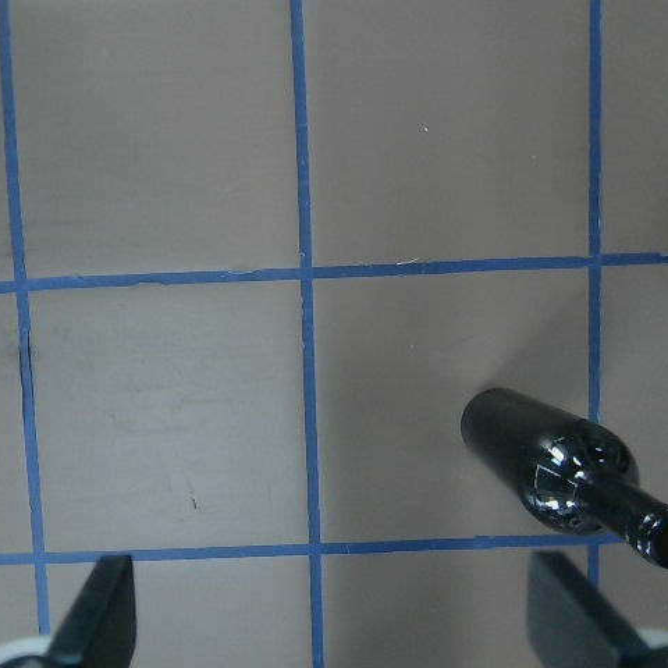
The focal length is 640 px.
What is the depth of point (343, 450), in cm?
55.2
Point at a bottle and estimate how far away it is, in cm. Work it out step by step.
Position in the image: (568, 466)
Edges: (561, 530), (602, 427)
Apparent size = sqrt((602 - 561)^2 + (530 - 427)^2) = 111 px
True size ≈ 6.8 cm
Depth = focal length * true size / apparent size = 640 * 6.8 / 111 = 39.2 cm
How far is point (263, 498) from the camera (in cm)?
55.6
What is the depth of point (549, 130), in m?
0.53
